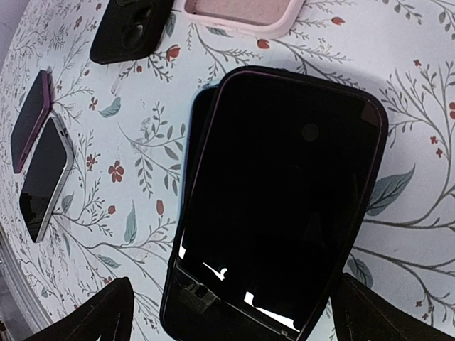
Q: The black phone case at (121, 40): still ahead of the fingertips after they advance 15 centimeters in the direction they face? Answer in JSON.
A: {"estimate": false}
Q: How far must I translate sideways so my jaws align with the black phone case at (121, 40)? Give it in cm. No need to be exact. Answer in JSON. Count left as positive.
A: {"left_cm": 8}
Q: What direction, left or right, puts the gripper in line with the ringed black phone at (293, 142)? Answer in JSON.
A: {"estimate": "right"}
